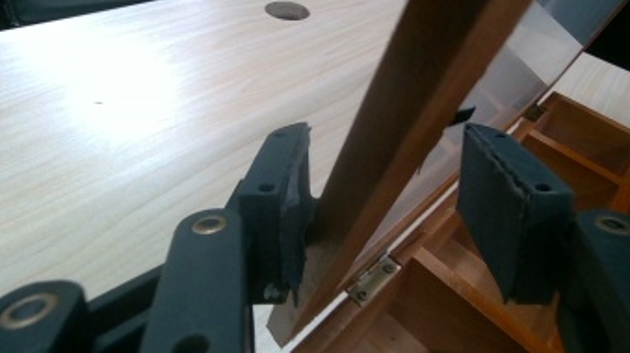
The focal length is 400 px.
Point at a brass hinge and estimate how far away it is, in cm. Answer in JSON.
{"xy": [374, 279], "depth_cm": 15.8}
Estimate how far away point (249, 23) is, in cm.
41.1
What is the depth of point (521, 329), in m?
0.149
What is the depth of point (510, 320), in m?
0.151
